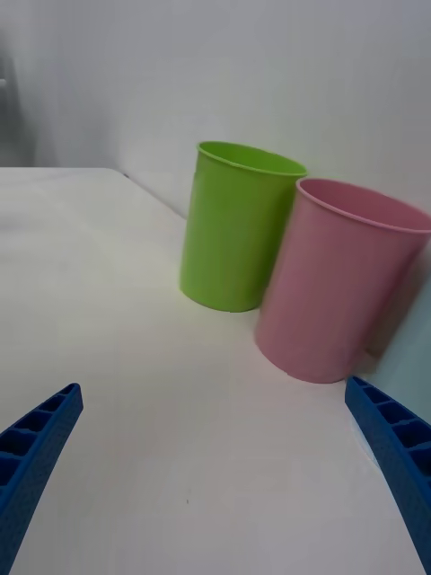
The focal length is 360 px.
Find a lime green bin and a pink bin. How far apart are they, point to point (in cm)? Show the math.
Lime green bin: at (235, 229), depth ≈ 48.0 cm
Pink bin: at (337, 279), depth ≈ 38.1 cm
Difference across the image ≈ 12.5 cm
Depth difference = 48.0 - 38.1 = 9.9 cm
Total distance = √(difference across the image² + depth difference²) = √(12.5² + 9.9²) = 15.9 cm
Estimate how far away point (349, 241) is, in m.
0.357
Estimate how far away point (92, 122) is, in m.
1.042
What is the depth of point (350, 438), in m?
0.391
